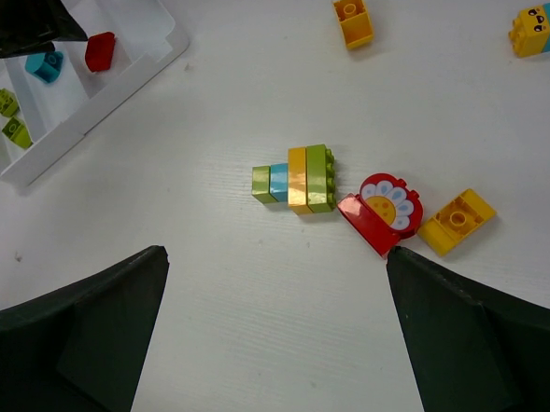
**Question:** Now determine: the red flower brick near 383,211 or the point at 281,199, which is farther from the camera? Return JSON.
**Answer:** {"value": "point at 281,199"}

**Question:** i need the depth for the orange-yellow brick near 353,20
Use mm. Return JSON.
**Answer:** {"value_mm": 386}

**Question:** How far does the camera sit from the yellow brick near 457,221 (mm)? Return JSON.
**Answer:** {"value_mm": 325}

**Question:** What depth does the camera see the tray near 90,113 at (mm)? Return JSON.
**Answer:** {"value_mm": 506}

**Question:** I'd like the distance from the camera to the point at 174,249. Use mm. Return JSON.
**Answer:** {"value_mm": 429}

**Question:** Judge whether the point at 345,251 lies more than 600mm away from the camera. Return JSON.
**Answer:** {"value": false}

**Question:** For my depth test, please say which of the point at 220,58 and the point at 424,325 is the farther object. Return JSON.
**Answer:** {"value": "point at 220,58"}

**Question:** Estimate depth: the point at 219,371. Use mm. Return JSON.
**Answer:** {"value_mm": 371}

